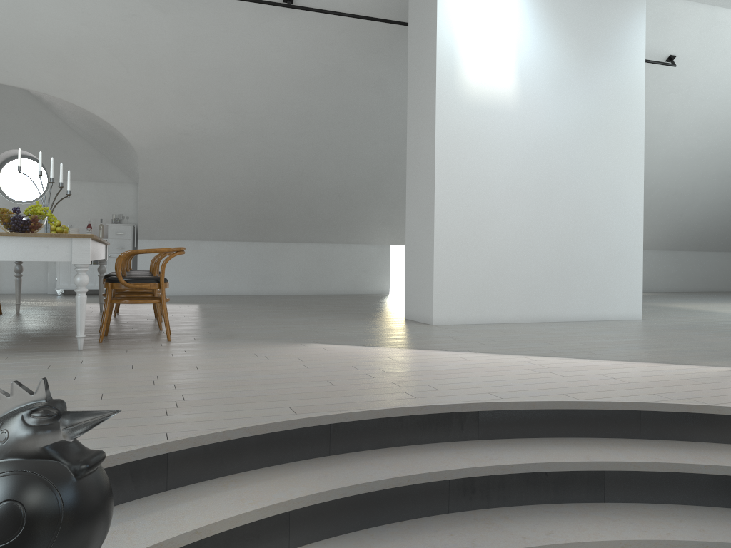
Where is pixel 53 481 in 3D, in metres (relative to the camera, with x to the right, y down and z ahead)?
(-0.65, 0.47, 1.31)

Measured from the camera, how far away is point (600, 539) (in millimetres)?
2299

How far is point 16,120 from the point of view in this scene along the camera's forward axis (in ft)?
31.0

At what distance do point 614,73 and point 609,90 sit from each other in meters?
0.20

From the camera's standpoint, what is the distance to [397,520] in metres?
2.42

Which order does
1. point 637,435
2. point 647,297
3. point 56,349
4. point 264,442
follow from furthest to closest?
point 647,297
point 56,349
point 637,435
point 264,442

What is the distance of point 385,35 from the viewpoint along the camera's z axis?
7915 mm

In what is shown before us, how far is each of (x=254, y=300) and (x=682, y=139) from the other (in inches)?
303

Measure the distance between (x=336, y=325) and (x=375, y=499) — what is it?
3851 mm

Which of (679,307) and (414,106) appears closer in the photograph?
(414,106)

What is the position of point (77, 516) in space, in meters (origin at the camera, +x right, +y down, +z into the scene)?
(-0.60, 0.55, 1.32)

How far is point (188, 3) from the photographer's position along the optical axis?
7.06m

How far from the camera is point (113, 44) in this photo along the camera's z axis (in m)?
7.29

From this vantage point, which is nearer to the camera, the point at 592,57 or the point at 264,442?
the point at 264,442

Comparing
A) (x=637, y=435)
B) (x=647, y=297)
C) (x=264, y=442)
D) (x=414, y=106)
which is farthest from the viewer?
(x=647, y=297)

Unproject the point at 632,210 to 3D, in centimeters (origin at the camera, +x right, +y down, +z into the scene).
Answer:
(303, -50, 719)

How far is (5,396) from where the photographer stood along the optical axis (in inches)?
54.9

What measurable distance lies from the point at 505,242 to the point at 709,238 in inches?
374

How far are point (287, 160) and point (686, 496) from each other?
757cm

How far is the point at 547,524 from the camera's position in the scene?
242cm

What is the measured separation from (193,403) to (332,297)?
7.69 metres

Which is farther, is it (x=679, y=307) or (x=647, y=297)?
(x=647, y=297)

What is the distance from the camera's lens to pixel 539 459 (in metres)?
2.66
